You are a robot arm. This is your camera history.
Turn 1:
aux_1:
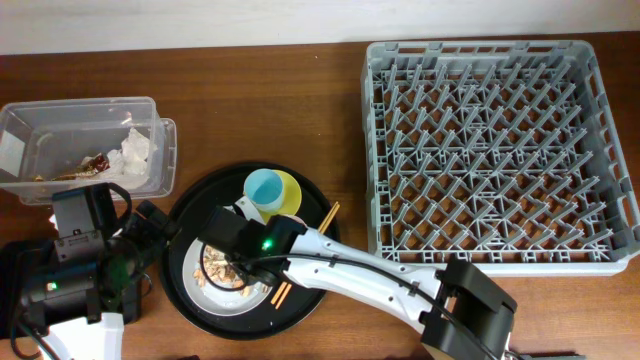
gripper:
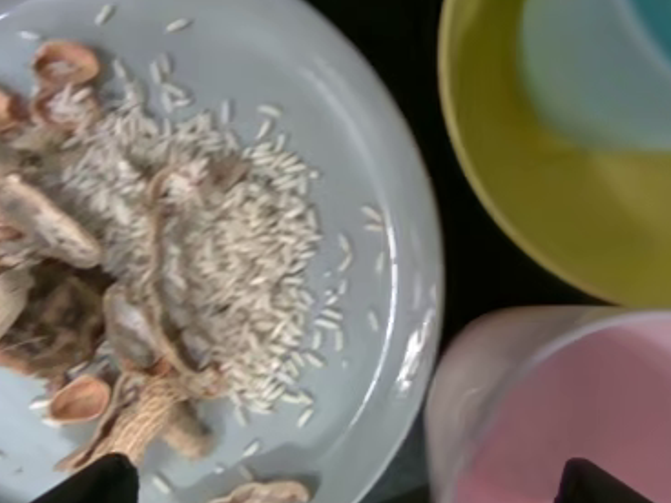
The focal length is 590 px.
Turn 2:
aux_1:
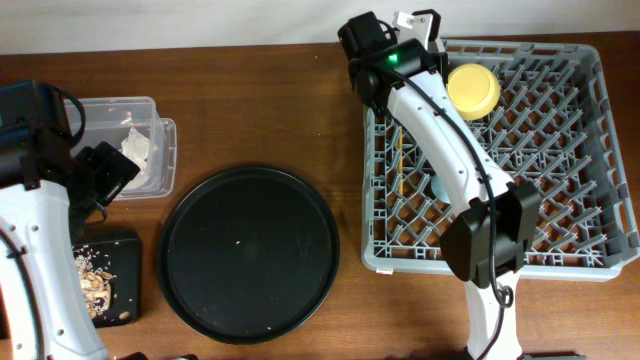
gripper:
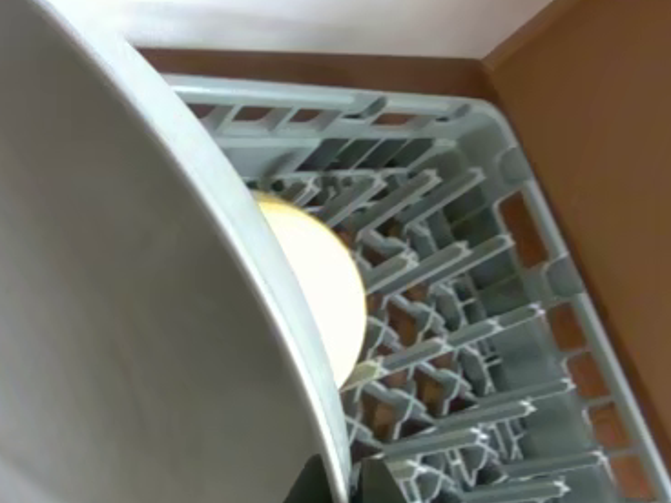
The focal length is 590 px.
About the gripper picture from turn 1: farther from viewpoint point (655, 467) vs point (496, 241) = Point (496, 241)
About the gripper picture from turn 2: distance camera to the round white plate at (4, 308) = 14 cm
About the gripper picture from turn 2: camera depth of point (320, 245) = 27 cm
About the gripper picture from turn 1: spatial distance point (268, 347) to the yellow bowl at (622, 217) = 11 cm
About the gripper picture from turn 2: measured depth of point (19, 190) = 12 cm
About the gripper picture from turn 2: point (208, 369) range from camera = 12 cm
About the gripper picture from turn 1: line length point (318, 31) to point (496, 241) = 8 cm
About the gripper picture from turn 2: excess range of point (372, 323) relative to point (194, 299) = 30 cm
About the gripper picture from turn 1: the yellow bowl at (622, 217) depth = 18 cm
